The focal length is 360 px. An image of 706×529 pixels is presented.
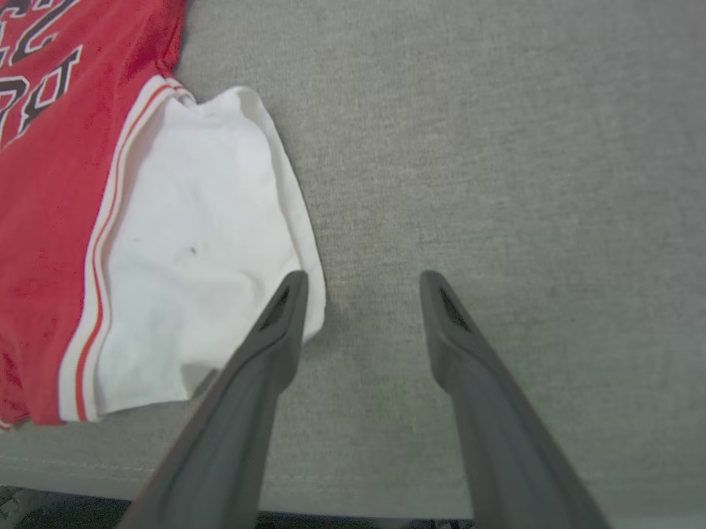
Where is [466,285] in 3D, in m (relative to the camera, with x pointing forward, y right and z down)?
(0.128, 0.041, 0.007)

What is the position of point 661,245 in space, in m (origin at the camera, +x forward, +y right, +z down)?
(0.115, 0.103, -0.007)

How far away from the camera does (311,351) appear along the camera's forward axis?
137 mm

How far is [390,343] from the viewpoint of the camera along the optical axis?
131mm

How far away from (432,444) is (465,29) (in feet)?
0.521

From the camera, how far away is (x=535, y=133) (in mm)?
129

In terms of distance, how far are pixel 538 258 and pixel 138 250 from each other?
161 millimetres

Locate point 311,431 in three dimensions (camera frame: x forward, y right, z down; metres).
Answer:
(0.135, -0.016, 0.063)

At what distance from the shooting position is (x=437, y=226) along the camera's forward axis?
132 millimetres

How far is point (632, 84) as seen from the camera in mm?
124

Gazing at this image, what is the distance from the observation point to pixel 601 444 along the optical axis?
0.112m

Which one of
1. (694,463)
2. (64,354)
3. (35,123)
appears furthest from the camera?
(35,123)

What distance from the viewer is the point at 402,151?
13.8 cm

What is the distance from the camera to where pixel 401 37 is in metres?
0.144

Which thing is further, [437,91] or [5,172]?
[5,172]

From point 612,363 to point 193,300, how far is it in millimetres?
153

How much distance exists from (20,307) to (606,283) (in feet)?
0.809

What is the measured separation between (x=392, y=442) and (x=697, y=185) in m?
0.138

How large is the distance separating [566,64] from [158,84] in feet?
0.567

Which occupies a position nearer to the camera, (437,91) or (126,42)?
(437,91)

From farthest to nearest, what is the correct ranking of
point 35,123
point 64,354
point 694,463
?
point 35,123
point 64,354
point 694,463

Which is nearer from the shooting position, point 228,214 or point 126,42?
point 228,214

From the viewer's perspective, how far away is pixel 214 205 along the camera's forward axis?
14.6 centimetres
